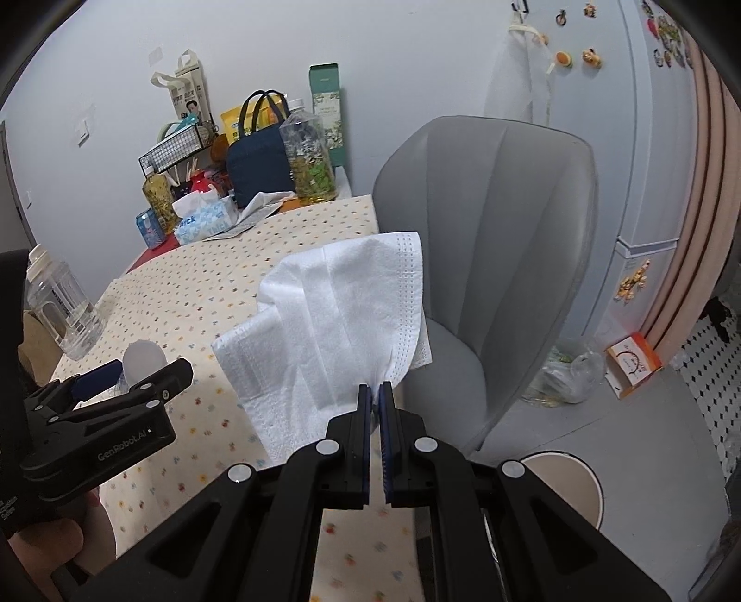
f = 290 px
1. Would the white tissue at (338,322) be too wide to fit between fingers spread 3.5 cm apart?
Yes
2. hey, quick one: if someone slid the bottle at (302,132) over to the white tissue, would it be getting closer to the camera or farther from it?
Closer
3. To get the bottle onto the white tissue, is the required image direction down or up?
Down
